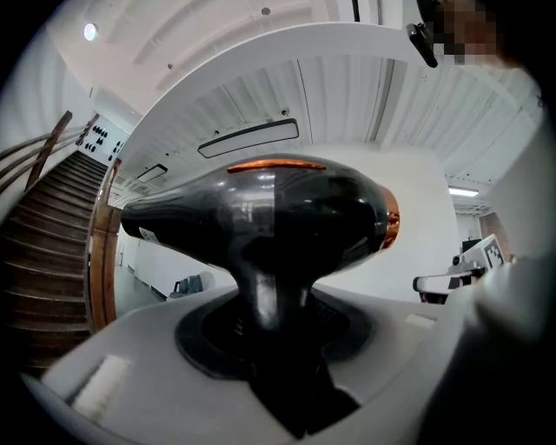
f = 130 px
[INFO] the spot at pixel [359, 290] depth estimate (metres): 1.1
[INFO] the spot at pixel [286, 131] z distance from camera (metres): 1.1
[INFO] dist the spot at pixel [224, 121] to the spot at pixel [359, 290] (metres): 2.4
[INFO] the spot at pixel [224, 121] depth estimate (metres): 1.3
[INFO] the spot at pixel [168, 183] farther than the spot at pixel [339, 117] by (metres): 1.4
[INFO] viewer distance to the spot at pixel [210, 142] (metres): 1.3
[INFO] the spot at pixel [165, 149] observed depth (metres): 1.7
